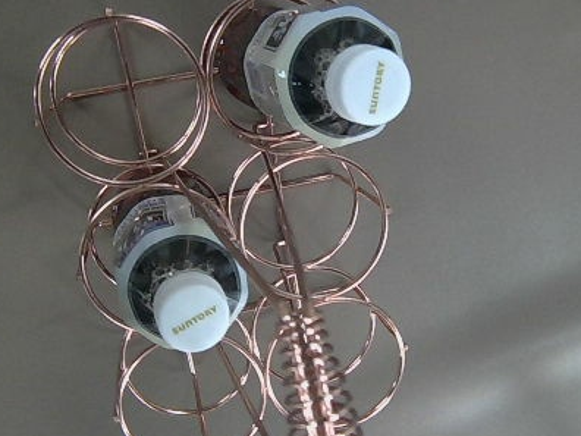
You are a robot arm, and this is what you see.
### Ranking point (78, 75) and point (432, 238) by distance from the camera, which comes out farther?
point (432, 238)

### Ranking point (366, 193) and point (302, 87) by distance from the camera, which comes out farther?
point (366, 193)

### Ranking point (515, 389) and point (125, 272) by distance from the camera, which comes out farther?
point (515, 389)

